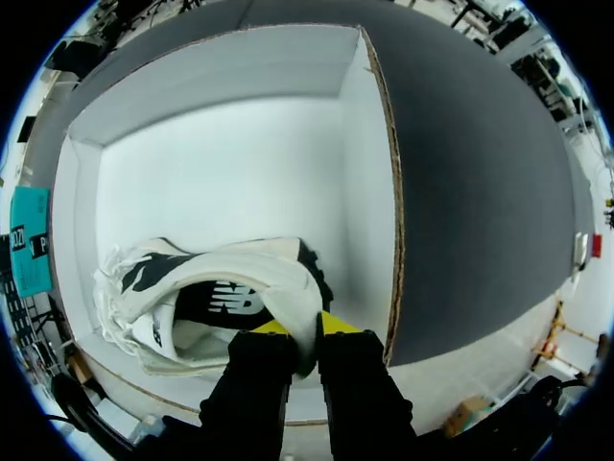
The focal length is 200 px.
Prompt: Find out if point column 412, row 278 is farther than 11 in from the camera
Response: nope

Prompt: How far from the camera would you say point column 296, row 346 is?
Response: In camera coordinates, point column 296, row 346 has a depth of 8.7 cm.

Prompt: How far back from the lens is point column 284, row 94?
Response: Point column 284, row 94 lies at roughly 18.2 cm from the camera.

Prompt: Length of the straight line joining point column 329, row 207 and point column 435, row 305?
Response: The real-world distance between point column 329, row 207 and point column 435, row 305 is approximately 18.0 cm.

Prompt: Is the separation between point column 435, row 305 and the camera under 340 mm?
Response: yep

